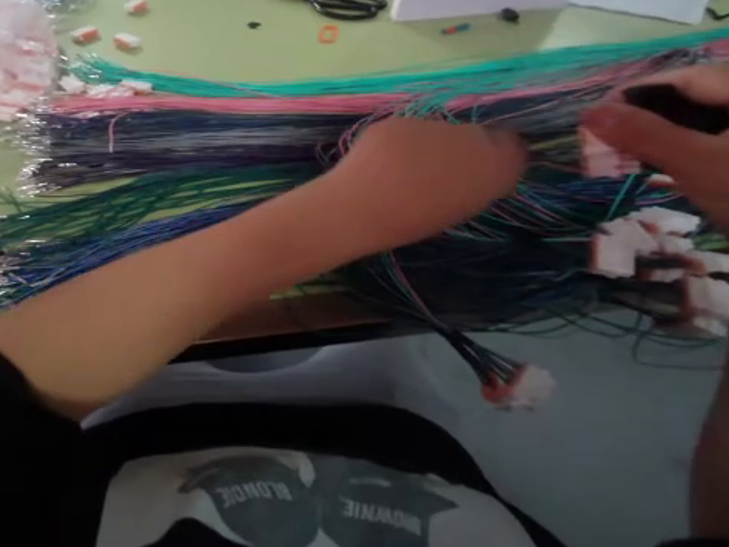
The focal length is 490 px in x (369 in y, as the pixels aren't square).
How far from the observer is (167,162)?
38.4 centimetres

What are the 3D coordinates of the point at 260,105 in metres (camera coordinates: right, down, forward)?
(-0.094, -0.210, 0.431)

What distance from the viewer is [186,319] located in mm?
212

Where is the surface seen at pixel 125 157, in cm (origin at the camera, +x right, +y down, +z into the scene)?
(-20.5, -12.8, 37.7)

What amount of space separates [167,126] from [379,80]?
230 mm

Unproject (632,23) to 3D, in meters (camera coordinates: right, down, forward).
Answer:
(0.325, -0.405, 0.624)

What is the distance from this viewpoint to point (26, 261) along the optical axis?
1.016 feet

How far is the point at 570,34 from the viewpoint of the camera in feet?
1.95

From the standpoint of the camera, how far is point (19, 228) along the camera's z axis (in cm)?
32.4

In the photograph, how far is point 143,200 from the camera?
36.1 centimetres

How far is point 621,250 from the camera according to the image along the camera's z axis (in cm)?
34.4

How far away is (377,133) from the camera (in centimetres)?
22.2

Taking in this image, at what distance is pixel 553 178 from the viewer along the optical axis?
42.4 centimetres
